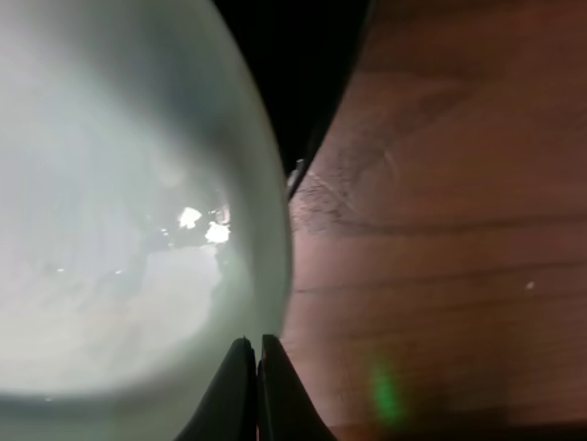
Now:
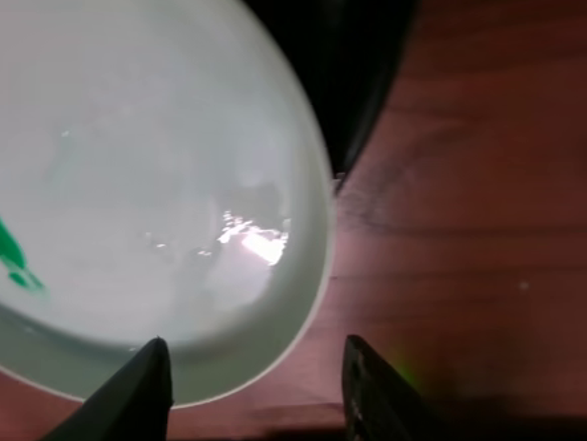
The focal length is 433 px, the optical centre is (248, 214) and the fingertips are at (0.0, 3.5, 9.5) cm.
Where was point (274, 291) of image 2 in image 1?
[219, 314]
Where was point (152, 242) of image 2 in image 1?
[46, 268]
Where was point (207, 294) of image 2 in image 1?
[132, 325]
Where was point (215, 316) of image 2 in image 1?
[145, 353]
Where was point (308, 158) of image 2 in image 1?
[245, 133]
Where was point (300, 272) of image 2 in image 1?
[249, 287]
